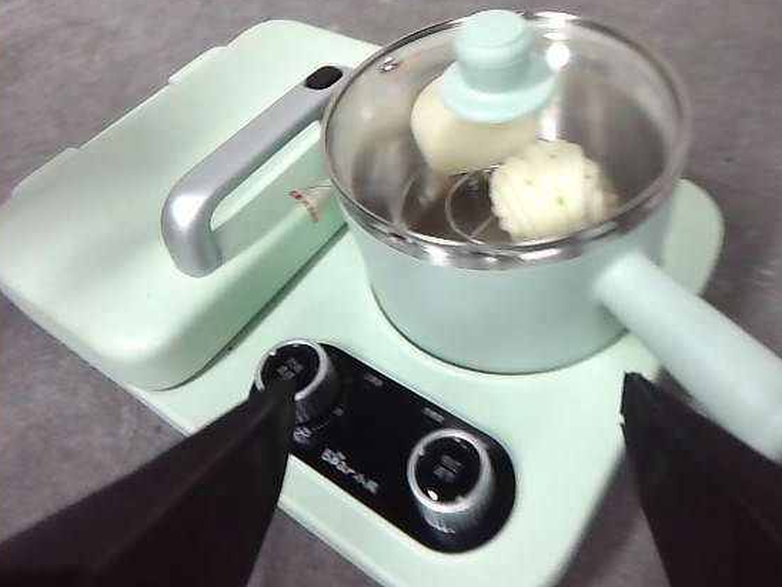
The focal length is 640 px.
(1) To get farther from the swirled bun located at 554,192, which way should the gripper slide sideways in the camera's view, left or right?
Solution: left
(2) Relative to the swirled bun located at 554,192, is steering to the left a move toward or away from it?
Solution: away from
